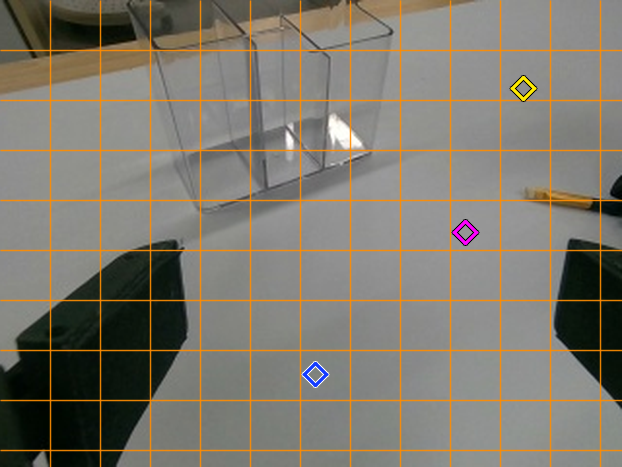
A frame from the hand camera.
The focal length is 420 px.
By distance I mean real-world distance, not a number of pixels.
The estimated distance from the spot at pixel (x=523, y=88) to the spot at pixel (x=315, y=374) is 0.316 m.
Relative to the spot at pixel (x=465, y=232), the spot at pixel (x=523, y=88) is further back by 0.111 m.
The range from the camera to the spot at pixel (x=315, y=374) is 0.193 m.
